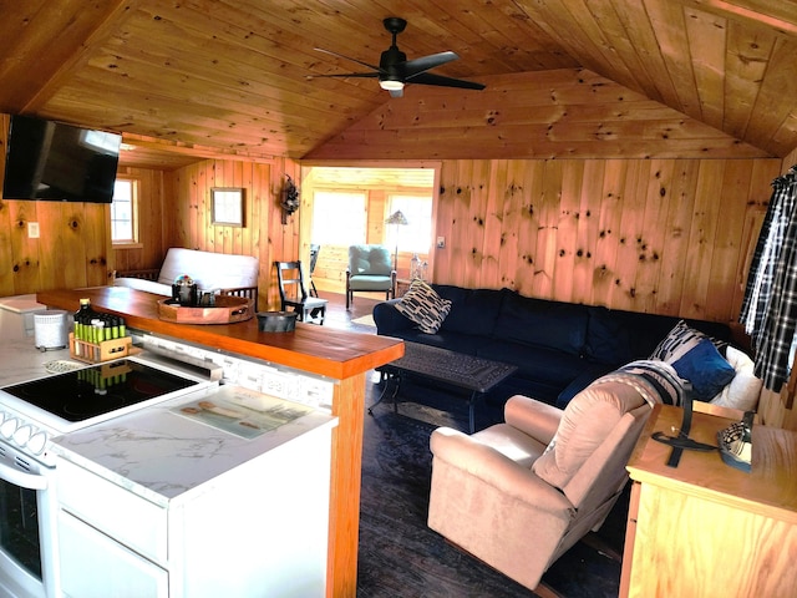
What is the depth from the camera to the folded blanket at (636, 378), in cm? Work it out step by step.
Edge pixels: (596, 379), (683, 399)
Actual size across the view ≈ 32.3 cm
Size in pixels = √((683 - 596)² + (399 - 379)²) = 89 px
Focal length ≈ 550 px
Distance from the camera = focal length × actual size / size in pixels = 550 × 32.3 / 89 = 199.6 cm
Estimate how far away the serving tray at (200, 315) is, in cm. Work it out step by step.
Edge pixels: (157, 309), (254, 309)
Actual size across the view ≈ 36.2 cm
Size in pixels = 254 - 157 = 97 px
Distance from the camera = focal length × actual size / size in pixels = 550 × 36.2 / 97 = 205.3 cm
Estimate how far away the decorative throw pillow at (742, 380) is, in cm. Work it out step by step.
Edge pixels: (741, 351), (725, 408)
Actual size across the view ≈ 30.7 cm
Size in pixels = √((741 - 725)² + (408 - 351)²) = 59 px
Distance from the camera = focal length × actual size / size in pixels = 550 × 30.7 / 59 = 286.2 cm
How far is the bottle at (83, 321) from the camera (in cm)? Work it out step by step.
Edge pixels: (85, 297), (79, 350)
Actual size across the view ≈ 21.1 cm
Size in pixels = √((85 - 79)² + (350 - 297)²) = 53 px
Distance from the camera = focal length × actual size / size in pixels = 550 × 21.1 / 53 = 219.0 cm
